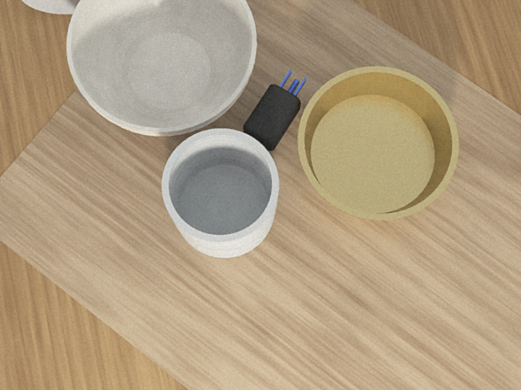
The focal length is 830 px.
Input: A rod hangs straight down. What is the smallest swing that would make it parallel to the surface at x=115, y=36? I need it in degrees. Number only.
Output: 45
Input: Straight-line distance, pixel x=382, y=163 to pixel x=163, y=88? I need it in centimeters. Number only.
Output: 17.8
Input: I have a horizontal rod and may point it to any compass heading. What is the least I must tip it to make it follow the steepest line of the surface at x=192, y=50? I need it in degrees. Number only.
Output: 0
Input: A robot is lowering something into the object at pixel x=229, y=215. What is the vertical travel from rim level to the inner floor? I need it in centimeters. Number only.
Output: 7.1
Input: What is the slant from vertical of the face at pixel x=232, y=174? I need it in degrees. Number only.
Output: 90
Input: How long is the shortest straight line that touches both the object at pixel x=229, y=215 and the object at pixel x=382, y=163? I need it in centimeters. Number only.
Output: 2.3
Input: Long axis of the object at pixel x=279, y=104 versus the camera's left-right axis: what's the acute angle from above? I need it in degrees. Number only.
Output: 58
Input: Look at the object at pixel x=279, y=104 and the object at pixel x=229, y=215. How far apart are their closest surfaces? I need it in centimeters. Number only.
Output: 1.7
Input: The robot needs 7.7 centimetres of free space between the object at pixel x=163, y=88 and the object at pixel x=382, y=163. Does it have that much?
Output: No.
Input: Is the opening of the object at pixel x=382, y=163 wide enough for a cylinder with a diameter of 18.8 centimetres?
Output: No.
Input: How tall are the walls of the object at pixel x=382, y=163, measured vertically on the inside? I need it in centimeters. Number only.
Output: 3.0
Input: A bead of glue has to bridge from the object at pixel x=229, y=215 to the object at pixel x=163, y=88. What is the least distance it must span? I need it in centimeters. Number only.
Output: 1.2
